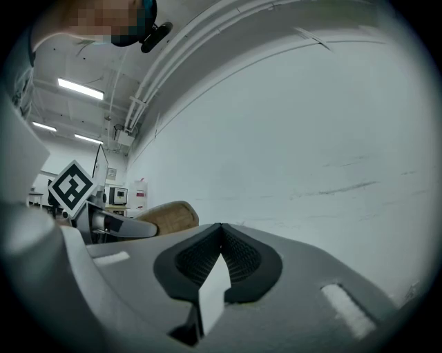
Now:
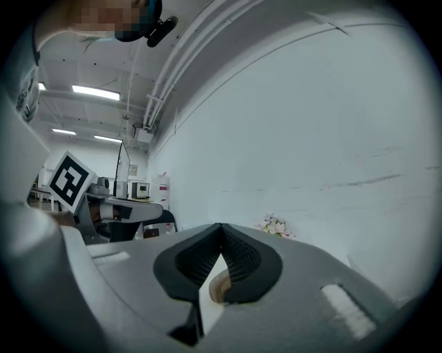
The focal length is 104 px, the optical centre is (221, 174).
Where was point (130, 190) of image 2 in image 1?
[107, 195]
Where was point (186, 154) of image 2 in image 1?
[164, 160]
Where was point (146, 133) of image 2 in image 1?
[127, 136]
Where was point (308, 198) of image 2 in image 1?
[278, 207]
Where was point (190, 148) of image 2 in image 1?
[168, 154]
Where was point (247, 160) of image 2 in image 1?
[220, 168]
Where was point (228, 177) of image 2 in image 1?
[202, 185]
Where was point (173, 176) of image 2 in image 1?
[150, 182]
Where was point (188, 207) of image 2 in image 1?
hidden
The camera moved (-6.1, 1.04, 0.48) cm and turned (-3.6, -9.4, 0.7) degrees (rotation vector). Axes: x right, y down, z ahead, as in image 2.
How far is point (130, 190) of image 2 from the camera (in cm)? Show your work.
Match in image 1: (107, 195)
Lens distortion: too large to triangulate
Depth ≈ 389.5 cm
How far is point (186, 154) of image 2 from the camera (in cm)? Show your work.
Match in image 1: (164, 160)
Lens distortion: small
Without the rotation = (164, 160) rotated by (3.6, 9.4, -0.7) degrees = (184, 155)
Parallax in x = 184 − 186 = -2 px, too small to triangulate
Depth ≈ 123.7 cm
